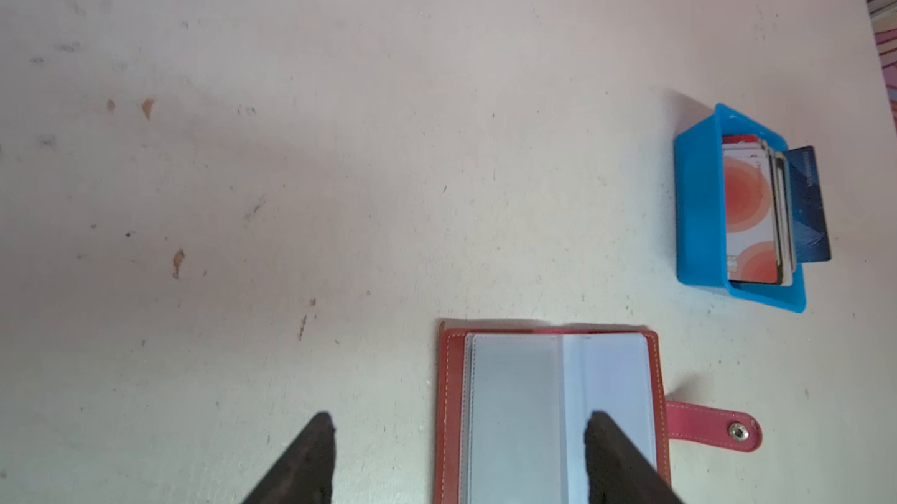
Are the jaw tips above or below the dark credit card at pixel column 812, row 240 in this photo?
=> below
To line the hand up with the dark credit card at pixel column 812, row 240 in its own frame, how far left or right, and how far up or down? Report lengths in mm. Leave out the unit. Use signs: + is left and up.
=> [-258, -73]
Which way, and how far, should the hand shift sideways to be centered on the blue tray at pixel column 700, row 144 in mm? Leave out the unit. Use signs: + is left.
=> -180
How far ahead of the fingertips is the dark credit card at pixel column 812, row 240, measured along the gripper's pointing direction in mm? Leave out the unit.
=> 195
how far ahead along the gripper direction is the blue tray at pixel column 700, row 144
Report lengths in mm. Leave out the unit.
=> 231
